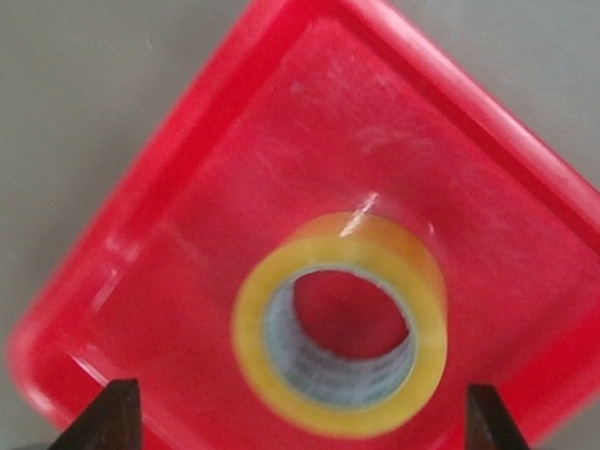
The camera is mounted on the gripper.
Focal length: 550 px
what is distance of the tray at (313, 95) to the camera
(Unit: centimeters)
It's about 30.5 cm away.
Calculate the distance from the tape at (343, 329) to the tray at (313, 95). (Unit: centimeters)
Around 14.2 cm.
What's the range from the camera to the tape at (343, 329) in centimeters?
It's about 34.1 cm away.
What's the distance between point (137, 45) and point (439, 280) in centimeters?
Around 22.0 cm.
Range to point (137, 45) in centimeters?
32.6 cm from the camera.
